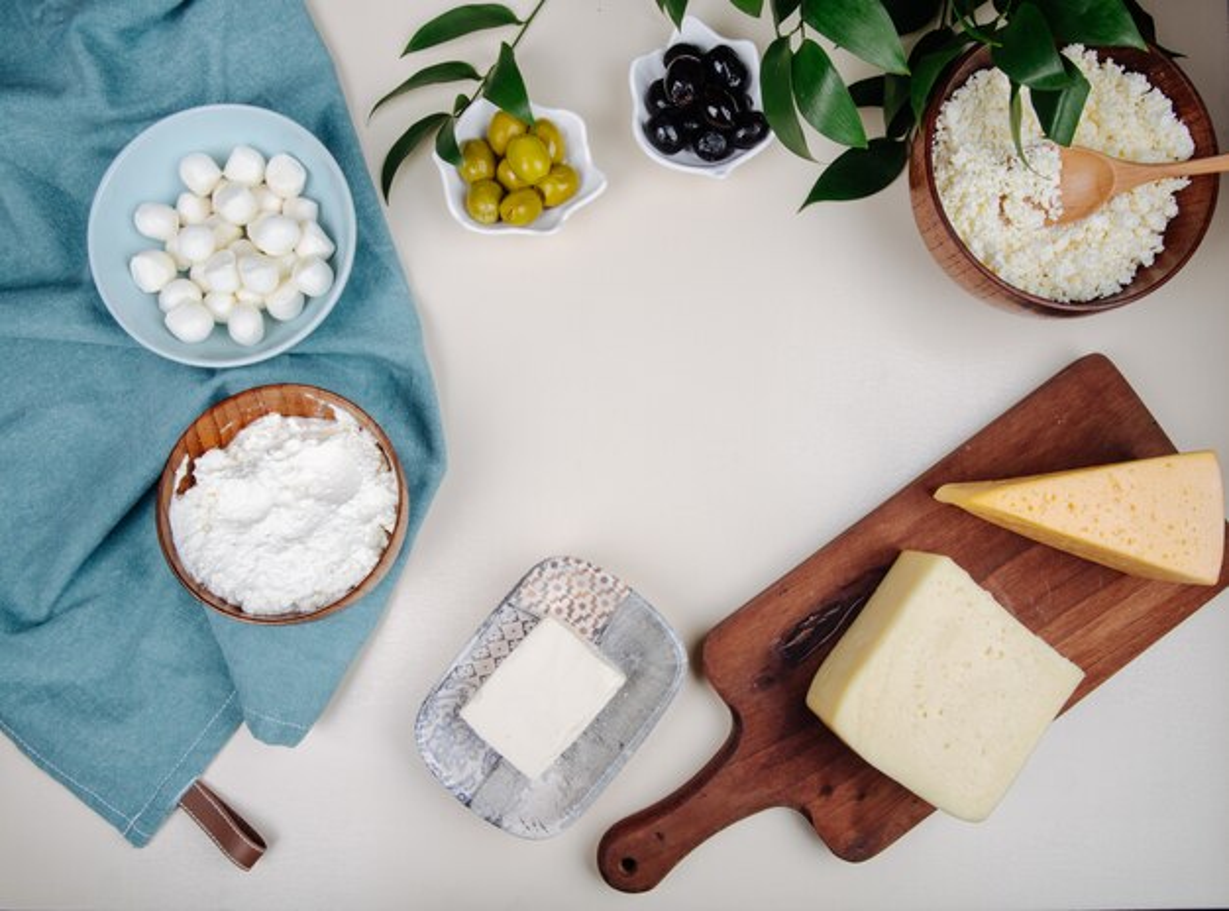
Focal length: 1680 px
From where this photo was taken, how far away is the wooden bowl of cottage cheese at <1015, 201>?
About 79.8 centimetres.
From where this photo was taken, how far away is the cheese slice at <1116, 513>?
About 80.7 centimetres.
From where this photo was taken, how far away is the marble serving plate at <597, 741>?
About 82.5 centimetres.
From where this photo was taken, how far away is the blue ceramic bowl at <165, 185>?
About 81.7 centimetres.
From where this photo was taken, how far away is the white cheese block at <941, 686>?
About 81.0 centimetres.
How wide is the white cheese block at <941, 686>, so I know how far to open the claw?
About 10.9 centimetres.
